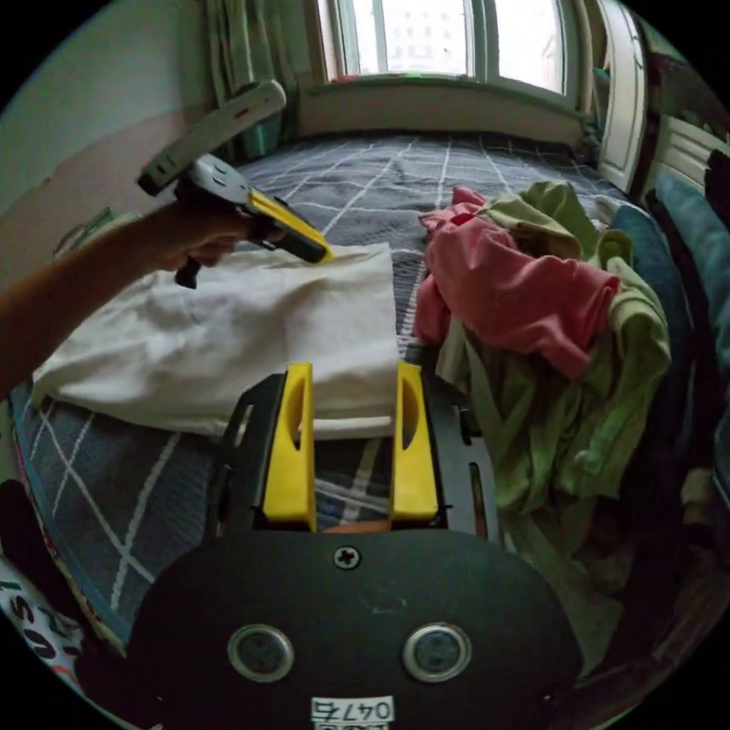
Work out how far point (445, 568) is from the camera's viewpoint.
roughly 4.1 cm
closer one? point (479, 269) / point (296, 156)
point (479, 269)
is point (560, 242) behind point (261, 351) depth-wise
no
